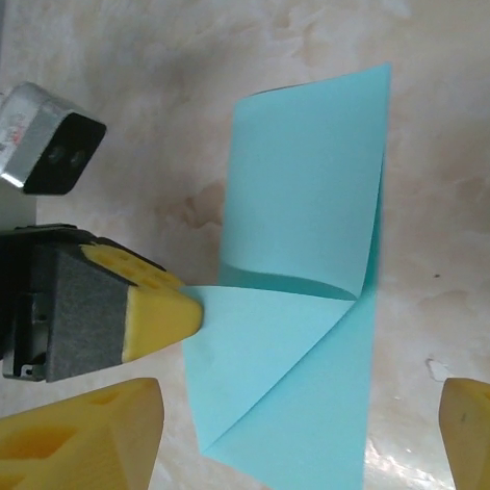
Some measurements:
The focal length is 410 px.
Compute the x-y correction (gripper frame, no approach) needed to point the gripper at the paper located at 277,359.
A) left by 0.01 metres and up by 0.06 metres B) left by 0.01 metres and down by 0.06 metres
B
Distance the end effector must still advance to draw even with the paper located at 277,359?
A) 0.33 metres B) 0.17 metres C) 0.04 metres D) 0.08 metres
D
